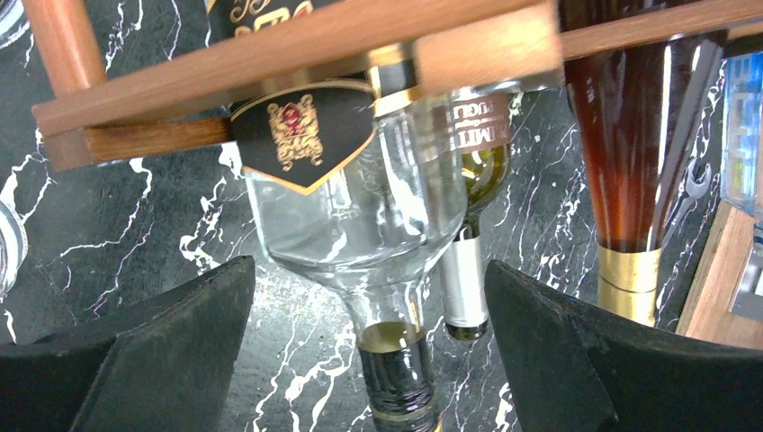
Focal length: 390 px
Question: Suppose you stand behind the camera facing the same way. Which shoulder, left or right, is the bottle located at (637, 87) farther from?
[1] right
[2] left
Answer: [2] left

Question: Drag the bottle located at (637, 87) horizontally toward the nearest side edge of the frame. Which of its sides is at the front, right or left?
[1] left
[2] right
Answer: [2] right

